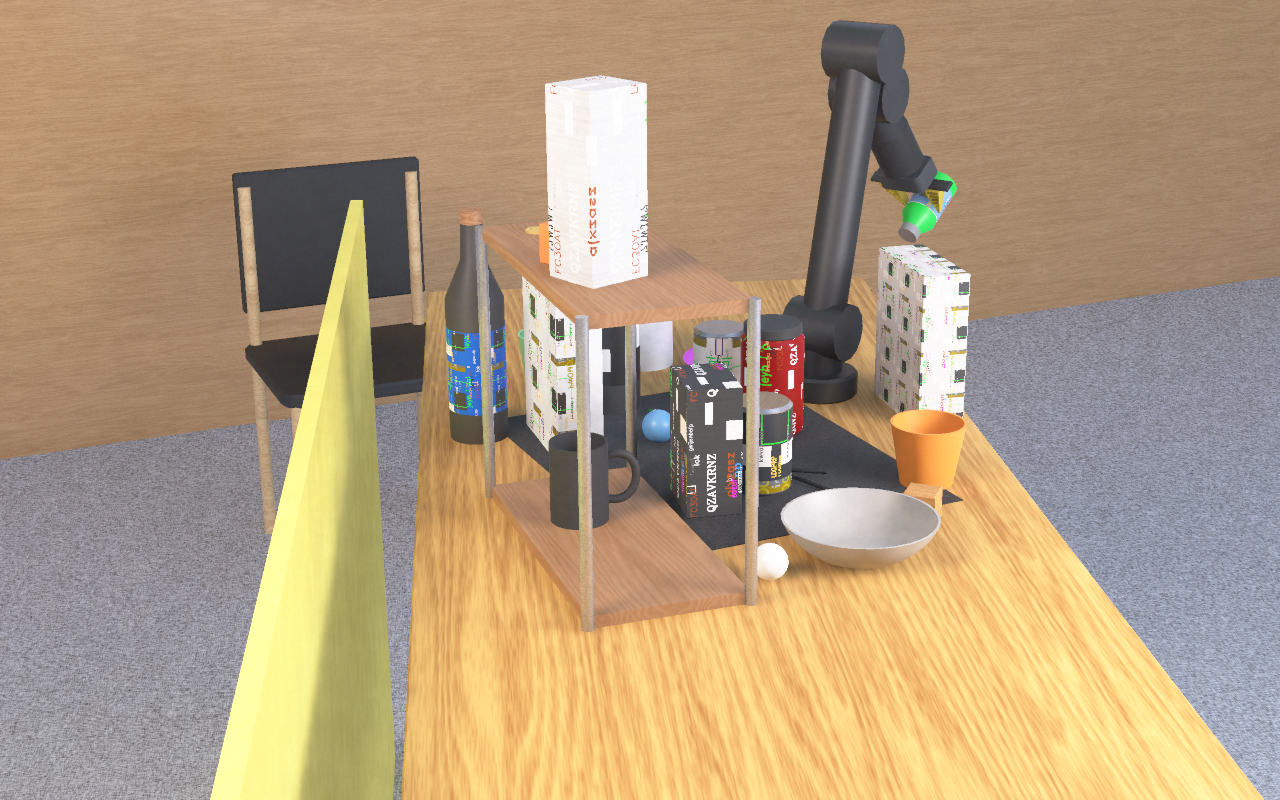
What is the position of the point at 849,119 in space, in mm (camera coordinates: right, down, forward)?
(279, -374, 2506)

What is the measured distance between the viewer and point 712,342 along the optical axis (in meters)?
2.496

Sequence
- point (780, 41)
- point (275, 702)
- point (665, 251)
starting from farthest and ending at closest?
point (780, 41) → point (665, 251) → point (275, 702)

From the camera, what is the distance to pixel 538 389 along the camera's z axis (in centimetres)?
240.5

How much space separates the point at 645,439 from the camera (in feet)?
7.982

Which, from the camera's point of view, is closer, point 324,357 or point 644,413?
point 324,357

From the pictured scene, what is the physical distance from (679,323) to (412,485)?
187.0cm

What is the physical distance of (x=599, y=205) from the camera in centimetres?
187.0

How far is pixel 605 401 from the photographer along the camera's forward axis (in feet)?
8.270

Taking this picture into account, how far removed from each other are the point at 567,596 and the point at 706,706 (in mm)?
267

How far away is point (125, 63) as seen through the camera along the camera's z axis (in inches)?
184.42

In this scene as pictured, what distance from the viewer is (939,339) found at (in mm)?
2418

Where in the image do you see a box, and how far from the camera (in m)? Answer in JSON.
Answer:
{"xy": [597, 180], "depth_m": 1.860}

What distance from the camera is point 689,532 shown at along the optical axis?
2108mm

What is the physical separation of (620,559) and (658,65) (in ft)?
11.185

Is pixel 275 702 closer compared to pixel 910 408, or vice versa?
pixel 275 702

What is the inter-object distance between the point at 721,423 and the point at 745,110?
3.380 meters

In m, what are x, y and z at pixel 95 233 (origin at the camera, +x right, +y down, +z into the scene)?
(-1.385, -0.424, 4.780)
